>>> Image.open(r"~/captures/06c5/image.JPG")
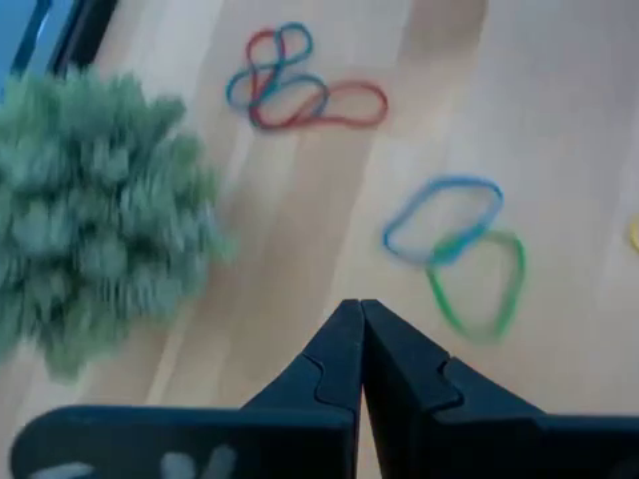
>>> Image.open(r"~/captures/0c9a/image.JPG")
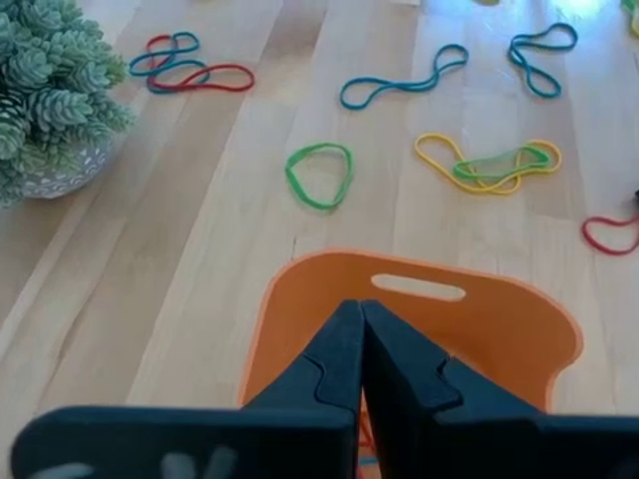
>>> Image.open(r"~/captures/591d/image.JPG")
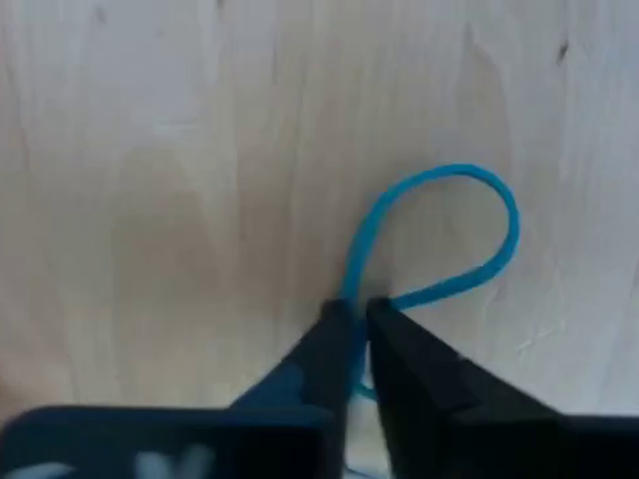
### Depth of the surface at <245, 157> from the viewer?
78 millimetres.

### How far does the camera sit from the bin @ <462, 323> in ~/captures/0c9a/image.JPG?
240 millimetres.

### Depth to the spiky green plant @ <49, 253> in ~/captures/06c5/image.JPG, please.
168 millimetres.

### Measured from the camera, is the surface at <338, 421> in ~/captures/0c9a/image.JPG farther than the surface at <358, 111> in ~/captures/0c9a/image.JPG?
No.

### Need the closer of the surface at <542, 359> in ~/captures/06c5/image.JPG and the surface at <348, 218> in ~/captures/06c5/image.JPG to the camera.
The surface at <542, 359> in ~/captures/06c5/image.JPG.

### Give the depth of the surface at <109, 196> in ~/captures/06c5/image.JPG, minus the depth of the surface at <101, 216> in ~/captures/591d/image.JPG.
94 millimetres.

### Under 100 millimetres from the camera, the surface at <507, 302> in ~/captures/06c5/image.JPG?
No.

